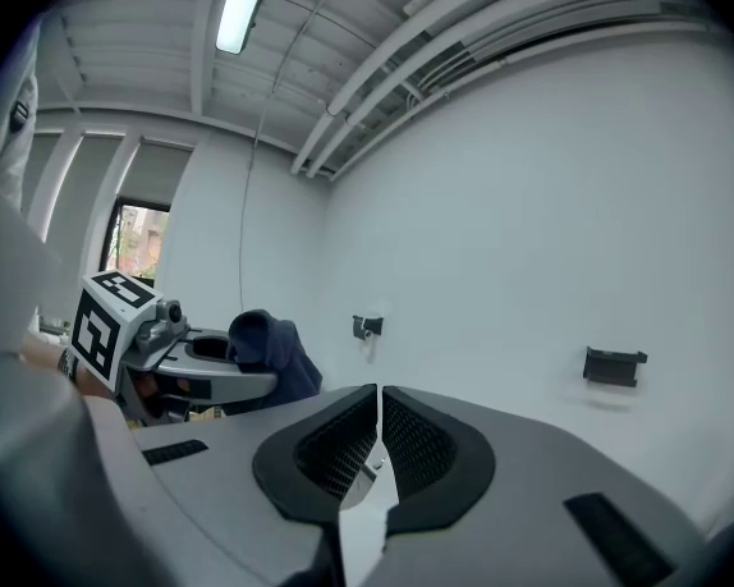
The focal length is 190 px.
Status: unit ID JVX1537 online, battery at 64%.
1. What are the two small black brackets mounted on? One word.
Wall
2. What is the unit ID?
JVX1537
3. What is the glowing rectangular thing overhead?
A ceiling light
4. How far away from the viewer does the bare white wall at (546, 216) sit?
48.9 cm
5. delta depth point (363, 125) vs point (551, 250)?
96.9 cm
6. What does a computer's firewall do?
Filters network traffic
7. Please report the distance between the lens and point (340, 298).
153.5 cm
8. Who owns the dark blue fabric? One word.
Unknown
